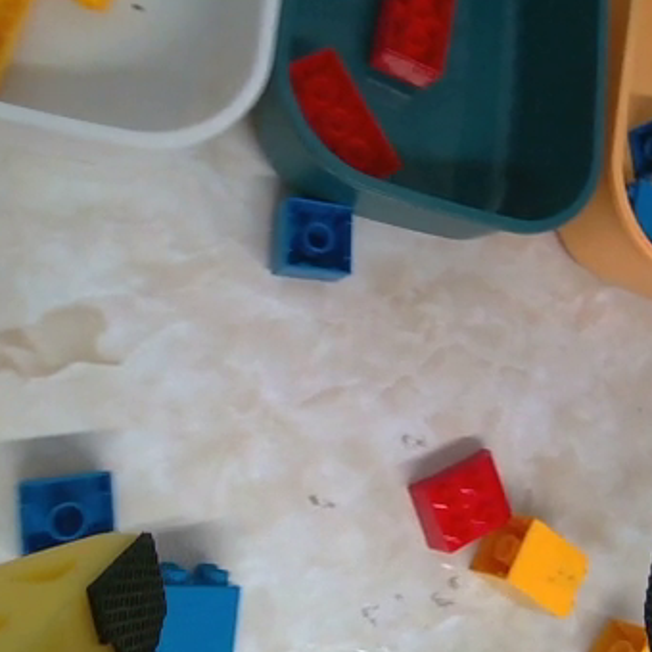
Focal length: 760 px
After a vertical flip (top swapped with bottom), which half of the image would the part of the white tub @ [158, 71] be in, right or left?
Left.
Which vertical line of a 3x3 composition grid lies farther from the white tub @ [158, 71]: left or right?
Right.
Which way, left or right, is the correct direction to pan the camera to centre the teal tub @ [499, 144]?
Right.
